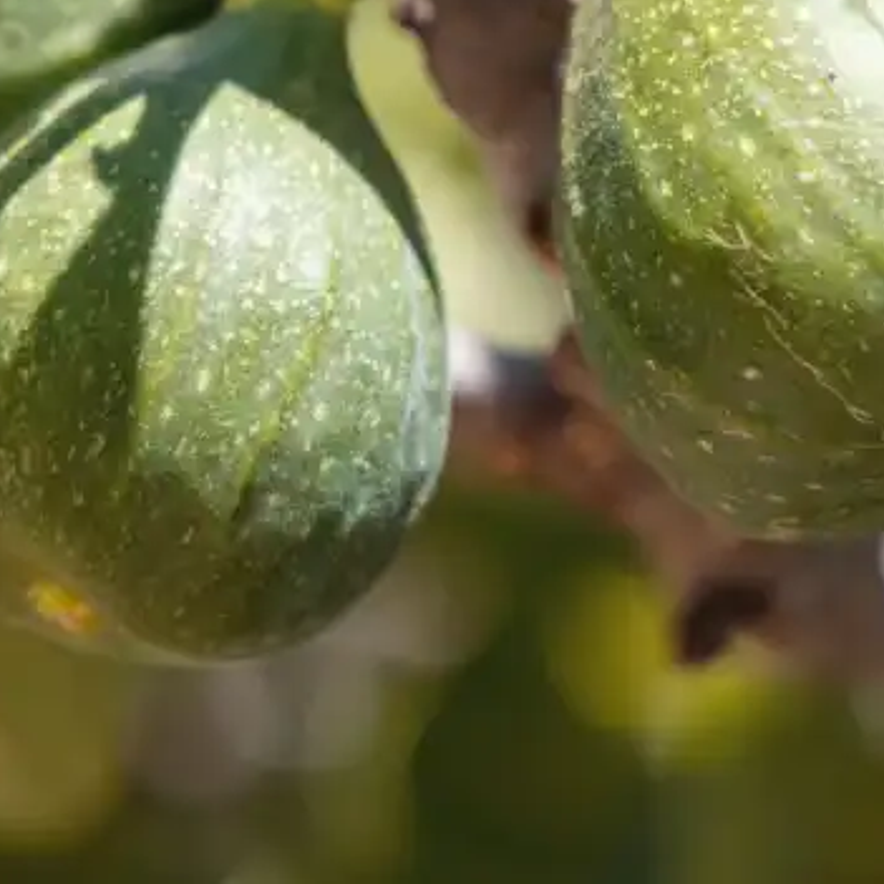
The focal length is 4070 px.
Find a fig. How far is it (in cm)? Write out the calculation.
Location: (170, 353)
Edge pixels: (59, 635), (306, 6)
Apparent size = √((306 − 59)² + (635 − 6)²) = 676 px
Real size ≈ 5.0 cm
Distance from the camera = focal length × real size ÷ apparent size = 4070 × 5.0 ÷ 676 = 30.1 cm
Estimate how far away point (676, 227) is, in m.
0.293
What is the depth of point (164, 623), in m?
0.301
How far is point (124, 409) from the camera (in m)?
0.295
